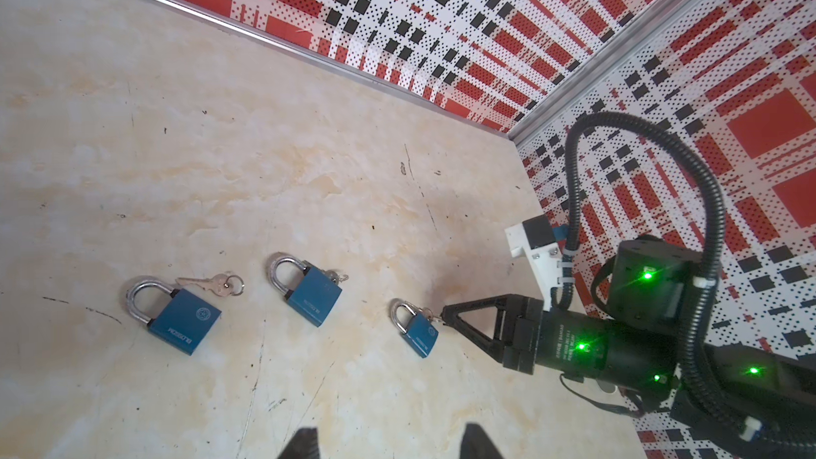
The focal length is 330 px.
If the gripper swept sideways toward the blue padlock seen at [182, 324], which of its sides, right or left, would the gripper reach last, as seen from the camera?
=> Left.
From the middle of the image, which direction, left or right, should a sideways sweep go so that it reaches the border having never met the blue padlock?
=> Right.
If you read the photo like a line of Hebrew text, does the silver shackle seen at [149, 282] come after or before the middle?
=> After.
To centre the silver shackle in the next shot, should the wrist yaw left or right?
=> Left.
